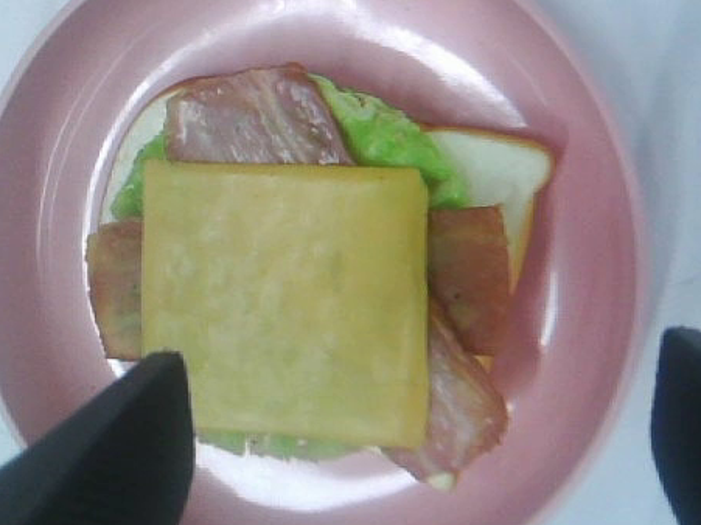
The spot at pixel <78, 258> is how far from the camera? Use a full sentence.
The range from the camera to the spot at pixel <78, 258> is 26.9 centimeters.
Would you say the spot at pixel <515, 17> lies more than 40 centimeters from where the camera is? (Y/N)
N.
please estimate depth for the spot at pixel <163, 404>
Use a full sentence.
The spot at pixel <163, 404> appears at a camera distance of 11.1 centimeters.
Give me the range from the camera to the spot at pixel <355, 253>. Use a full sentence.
The spot at pixel <355, 253> sits 21.4 centimeters from the camera.
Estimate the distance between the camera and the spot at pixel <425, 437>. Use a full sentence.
Measured from the camera, the spot at pixel <425, 437> is 22.5 centimeters away.
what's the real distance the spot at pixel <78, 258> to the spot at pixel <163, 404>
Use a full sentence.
Taking depth into account, the spot at pixel <78, 258> and the spot at pixel <163, 404> are 17.2 centimeters apart.
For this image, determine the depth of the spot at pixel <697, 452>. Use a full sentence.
The distance from the camera to the spot at pixel <697, 452> comes out to 10.4 centimeters.
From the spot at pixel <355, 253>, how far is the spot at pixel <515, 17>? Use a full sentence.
The 3D distance between the spot at pixel <355, 253> and the spot at pixel <515, 17> comes to 7.9 centimeters.
